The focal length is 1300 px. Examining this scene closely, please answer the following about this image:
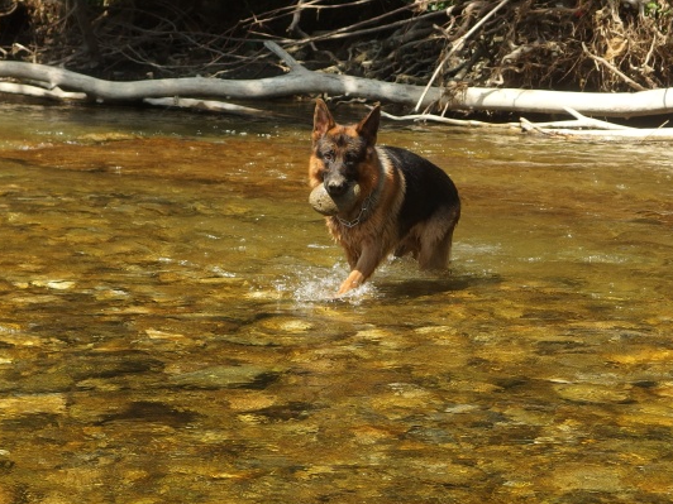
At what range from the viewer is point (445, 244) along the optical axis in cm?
791

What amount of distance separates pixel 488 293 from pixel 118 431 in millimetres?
3036

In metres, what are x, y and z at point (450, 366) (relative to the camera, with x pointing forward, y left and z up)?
(5.52, -0.49, -0.49)

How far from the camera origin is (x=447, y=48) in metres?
14.9

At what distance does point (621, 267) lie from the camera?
7770 millimetres

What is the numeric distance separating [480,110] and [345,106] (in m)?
2.29

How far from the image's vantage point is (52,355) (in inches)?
218

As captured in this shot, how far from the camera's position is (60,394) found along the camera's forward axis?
4.97 meters

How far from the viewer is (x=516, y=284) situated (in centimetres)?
732

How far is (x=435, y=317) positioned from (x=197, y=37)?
14.0 m

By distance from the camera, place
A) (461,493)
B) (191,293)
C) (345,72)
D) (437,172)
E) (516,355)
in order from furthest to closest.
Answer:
(345,72) > (437,172) > (191,293) > (516,355) > (461,493)

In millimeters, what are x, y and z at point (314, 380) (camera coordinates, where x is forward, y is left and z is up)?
(5267, 90, -524)

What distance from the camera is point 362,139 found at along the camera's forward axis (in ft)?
24.0

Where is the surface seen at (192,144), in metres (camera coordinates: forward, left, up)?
(13.39, 1.49, 1.11)

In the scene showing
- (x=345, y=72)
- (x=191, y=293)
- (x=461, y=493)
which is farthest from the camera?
(x=345, y=72)

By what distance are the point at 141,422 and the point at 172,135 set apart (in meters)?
9.62

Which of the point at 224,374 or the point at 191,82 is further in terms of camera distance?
the point at 191,82

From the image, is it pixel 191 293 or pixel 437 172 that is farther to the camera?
pixel 437 172

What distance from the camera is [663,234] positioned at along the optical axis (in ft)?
29.0

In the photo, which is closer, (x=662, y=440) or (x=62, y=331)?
(x=662, y=440)

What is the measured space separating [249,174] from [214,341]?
18.5 ft

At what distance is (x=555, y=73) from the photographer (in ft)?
51.9

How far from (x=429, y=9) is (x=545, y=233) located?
26.2 ft
